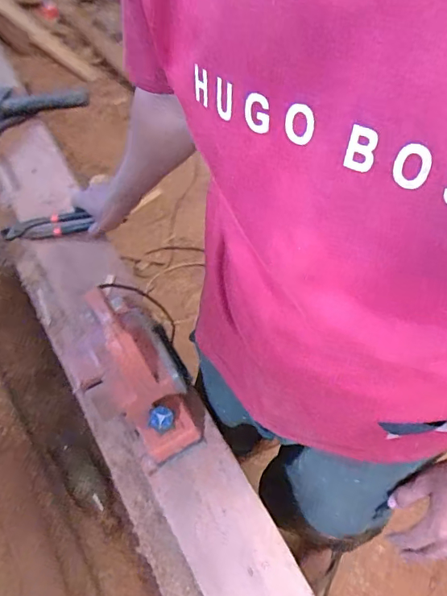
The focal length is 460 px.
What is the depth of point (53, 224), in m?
0.827
